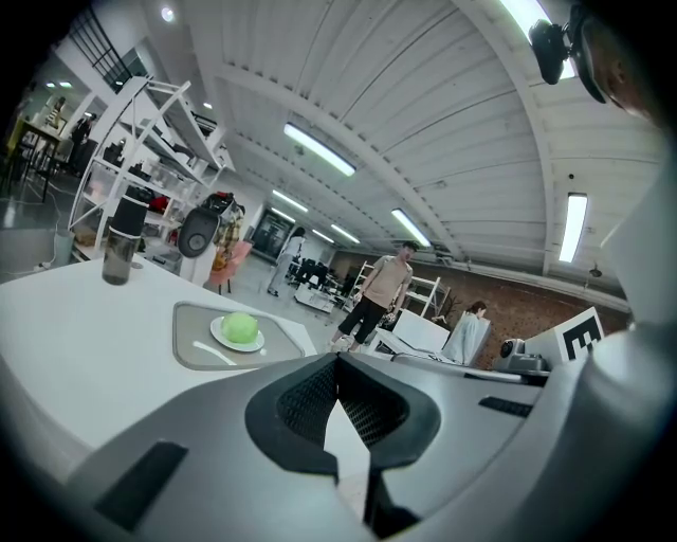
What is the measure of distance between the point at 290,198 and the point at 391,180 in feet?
11.258

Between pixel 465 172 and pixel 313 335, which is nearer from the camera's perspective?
pixel 465 172

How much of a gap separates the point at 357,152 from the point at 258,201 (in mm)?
4248

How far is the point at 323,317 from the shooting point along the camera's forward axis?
3675 mm

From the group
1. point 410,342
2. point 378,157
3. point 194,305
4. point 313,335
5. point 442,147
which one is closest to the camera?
point 194,305

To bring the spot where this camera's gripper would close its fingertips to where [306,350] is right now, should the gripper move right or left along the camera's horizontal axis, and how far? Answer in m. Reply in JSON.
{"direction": "left", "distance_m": 0.119}

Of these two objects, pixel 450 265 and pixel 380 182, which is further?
pixel 450 265

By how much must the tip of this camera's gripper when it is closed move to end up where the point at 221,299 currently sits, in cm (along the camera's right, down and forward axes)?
(-45.7, 5.8, 42.2)

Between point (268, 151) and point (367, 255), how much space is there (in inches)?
171.24

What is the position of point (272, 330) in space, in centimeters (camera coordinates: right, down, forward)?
(-23.4, 21.6, 52.6)

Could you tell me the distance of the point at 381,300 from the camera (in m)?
1.990

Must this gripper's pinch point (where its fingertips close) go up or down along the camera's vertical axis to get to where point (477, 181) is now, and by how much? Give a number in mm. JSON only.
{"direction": "up", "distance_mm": 1207}

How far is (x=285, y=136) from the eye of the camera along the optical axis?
2.372 m

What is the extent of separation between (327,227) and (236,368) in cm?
544.5

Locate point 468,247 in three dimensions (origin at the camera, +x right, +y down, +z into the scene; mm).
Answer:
(2870, -510, 2951)

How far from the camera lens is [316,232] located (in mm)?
5720

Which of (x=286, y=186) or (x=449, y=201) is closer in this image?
(x=449, y=201)

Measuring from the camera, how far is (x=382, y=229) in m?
4.542

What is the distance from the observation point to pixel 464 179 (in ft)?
5.345

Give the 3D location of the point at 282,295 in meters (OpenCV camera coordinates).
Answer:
(-1.310, 0.610, 3.653)

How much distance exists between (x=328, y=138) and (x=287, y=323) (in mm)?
2717

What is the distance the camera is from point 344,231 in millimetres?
5305

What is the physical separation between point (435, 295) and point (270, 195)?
5720 millimetres

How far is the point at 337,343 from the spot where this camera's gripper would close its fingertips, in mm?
2735

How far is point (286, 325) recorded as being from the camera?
62.9 centimetres

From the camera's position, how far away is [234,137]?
261.8 centimetres

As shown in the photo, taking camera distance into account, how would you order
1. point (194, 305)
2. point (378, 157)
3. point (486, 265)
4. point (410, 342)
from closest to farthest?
point (194, 305)
point (410, 342)
point (378, 157)
point (486, 265)
